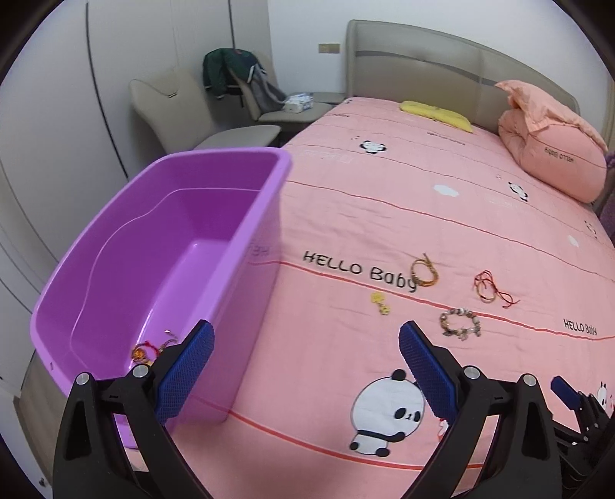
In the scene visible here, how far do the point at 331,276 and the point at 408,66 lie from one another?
1565 mm

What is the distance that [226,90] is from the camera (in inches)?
41.86

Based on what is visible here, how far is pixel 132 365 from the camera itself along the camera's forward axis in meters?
0.268

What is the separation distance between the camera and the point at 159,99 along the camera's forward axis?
2.266 feet

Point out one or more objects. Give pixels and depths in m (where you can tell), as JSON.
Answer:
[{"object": "beaded charm bracelet", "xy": [459, 324]}, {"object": "purple plastic bin", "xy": [127, 246], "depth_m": 0.285}, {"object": "red-and-gold bracelet", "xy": [144, 351]}, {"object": "red-cord bracelet", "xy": [490, 290]}, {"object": "small yellow charm", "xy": [380, 299], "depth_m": 0.346}, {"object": "braided gold bracelet", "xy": [425, 271]}]

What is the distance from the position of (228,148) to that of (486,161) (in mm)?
1022

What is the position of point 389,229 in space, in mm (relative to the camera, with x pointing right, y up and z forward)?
(162, 55, 451)

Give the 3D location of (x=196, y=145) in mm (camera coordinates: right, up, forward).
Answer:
(-538, 535, 951)

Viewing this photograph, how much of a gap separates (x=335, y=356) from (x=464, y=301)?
0.780ft

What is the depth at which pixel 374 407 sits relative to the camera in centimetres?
24.0

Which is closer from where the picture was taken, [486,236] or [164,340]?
[164,340]

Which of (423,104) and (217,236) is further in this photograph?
(423,104)

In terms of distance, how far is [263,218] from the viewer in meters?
0.206

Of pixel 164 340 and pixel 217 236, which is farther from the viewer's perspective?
pixel 217 236

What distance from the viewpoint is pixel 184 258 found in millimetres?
413

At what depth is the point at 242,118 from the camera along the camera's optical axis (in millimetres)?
1449

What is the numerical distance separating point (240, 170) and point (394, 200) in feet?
1.179

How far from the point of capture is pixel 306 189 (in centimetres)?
55.1
